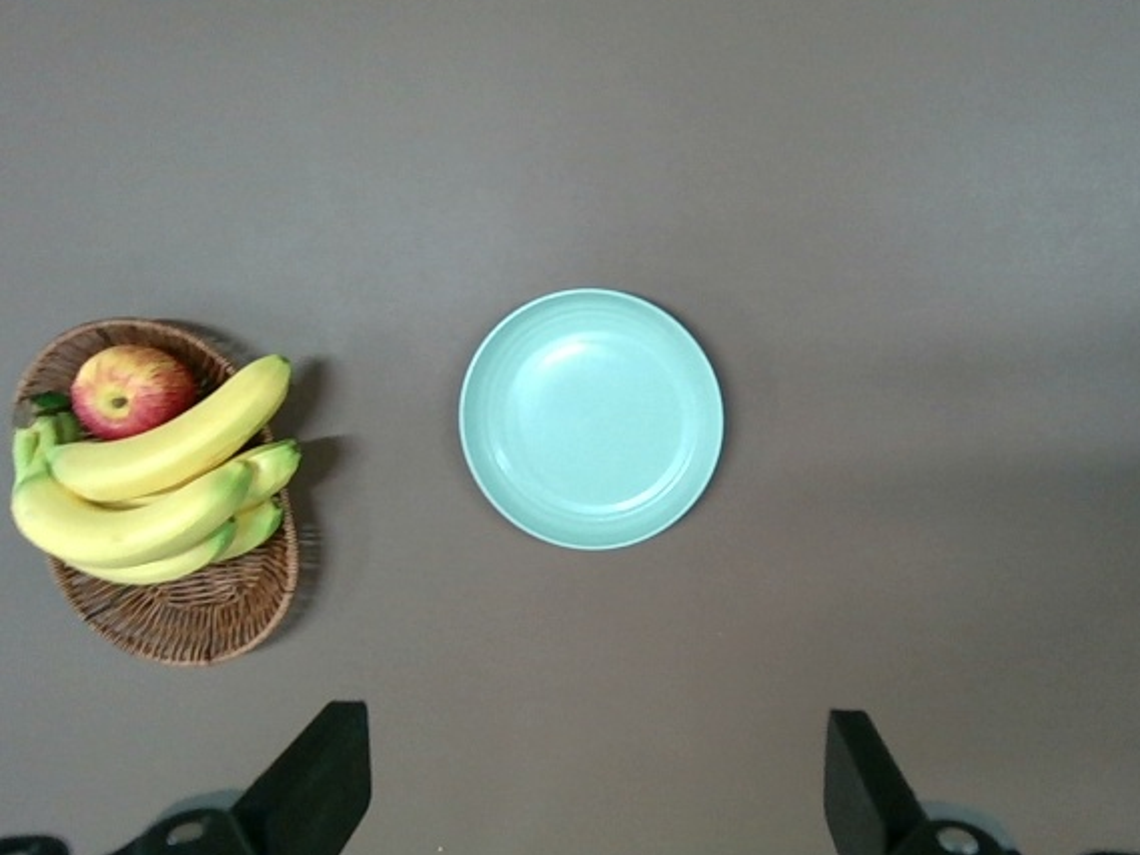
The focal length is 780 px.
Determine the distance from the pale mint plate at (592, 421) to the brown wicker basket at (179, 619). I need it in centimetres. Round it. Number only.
39

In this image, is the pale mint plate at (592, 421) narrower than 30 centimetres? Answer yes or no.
yes

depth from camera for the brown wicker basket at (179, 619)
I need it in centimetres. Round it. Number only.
64

